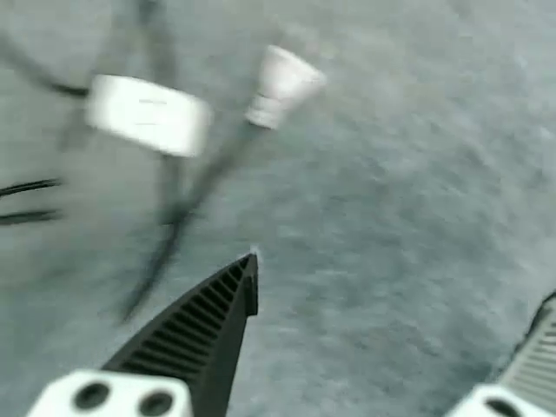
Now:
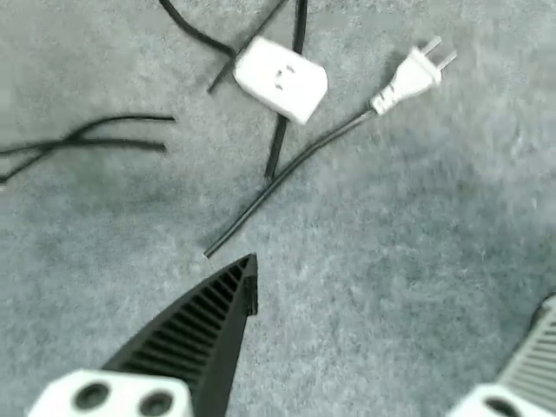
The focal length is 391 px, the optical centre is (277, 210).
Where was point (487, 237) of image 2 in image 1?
[412, 235]
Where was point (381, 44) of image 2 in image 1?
[255, 51]
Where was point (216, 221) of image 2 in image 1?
[127, 284]
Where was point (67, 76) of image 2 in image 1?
out of view
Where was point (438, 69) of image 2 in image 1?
[315, 65]
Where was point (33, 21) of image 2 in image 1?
out of view
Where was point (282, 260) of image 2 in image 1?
hidden
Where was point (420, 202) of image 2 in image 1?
[333, 213]
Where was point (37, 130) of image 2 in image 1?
out of view
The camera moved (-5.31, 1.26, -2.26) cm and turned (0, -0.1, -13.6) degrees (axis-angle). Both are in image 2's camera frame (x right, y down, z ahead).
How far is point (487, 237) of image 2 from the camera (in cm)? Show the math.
In image 1: (412, 235)
Lens distortion: small
Corrected for the turn = (412, 235) rotated by (0, 0.1, 13.6) degrees = (403, 266)
Parallax in x = 403 - 487 = -84 px
Pixels from centre = 403 - 277 = 126 px
Depth = (focal length * move right - pixels from centre * move ahead) / parallax = (391 * (-5.31) - 126 * (-2.26)) / (-84) = (-2076.21 - (-284.76)) / (-84) = -1791.45 / (-84) = 21.3 cm
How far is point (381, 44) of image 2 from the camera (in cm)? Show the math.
In image 1: (255, 51)
Lens distortion: small
Corrected for the turn = (255, 51) rotated by (0, 0.1, 13.6) degrees = (294, 50)
Parallax in x = 294 - 381 = -87 px
Pixels from centre = 294 - 277 = 17 px
Depth = (focal length * move right - pixels from centre * move ahead) / parallax = (391 * (-5.31) - 17 * (-2.26)) / (-87) = (-2076.21 - (-38.42)) / (-87) = -2037.79 / (-87) = 23.4 cm
